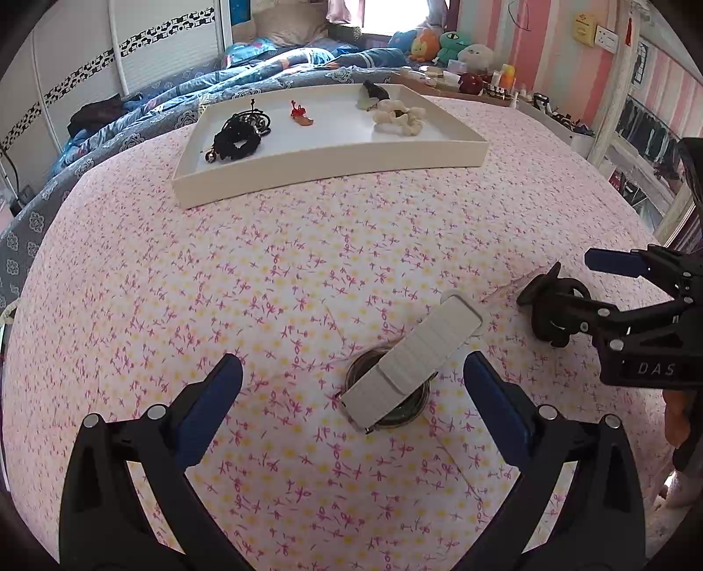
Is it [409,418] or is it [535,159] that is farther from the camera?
[535,159]

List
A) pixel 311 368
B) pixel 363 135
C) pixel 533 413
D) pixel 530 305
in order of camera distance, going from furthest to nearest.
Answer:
pixel 363 135
pixel 530 305
pixel 311 368
pixel 533 413

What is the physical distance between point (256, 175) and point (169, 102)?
135.7cm

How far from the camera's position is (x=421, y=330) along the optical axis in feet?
0.376

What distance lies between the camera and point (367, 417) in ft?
0.370

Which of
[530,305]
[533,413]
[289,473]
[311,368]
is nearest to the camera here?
[533,413]

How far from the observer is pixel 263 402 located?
12.7cm

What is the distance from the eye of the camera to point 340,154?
22.1 cm

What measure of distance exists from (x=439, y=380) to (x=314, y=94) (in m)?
0.430

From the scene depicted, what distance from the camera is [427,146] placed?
0.238m

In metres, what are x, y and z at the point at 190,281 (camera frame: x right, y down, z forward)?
(-0.114, 0.001, 0.169)

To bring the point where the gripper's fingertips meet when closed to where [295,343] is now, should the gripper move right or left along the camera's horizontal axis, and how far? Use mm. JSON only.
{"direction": "left", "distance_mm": 31}

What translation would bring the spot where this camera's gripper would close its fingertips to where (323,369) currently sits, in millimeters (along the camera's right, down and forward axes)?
(-15, 13, 9)

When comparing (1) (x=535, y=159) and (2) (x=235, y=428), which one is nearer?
(2) (x=235, y=428)

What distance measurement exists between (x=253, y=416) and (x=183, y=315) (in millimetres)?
83

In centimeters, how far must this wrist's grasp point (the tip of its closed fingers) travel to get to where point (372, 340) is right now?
2.4

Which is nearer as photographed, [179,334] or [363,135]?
[179,334]

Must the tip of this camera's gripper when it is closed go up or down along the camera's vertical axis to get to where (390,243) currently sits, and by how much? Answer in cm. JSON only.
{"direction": "up", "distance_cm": 6.1}

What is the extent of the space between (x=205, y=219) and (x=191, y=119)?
0.576 meters

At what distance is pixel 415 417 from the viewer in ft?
0.406

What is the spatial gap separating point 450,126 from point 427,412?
34.1cm

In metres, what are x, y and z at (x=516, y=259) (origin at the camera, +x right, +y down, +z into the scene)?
(0.136, -0.017, 0.193)

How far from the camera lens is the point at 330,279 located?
0.175m

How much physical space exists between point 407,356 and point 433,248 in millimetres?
107

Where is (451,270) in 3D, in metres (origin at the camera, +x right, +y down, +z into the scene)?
(0.071, -0.007, 0.183)

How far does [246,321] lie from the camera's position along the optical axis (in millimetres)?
155

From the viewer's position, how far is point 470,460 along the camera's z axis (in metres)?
0.110
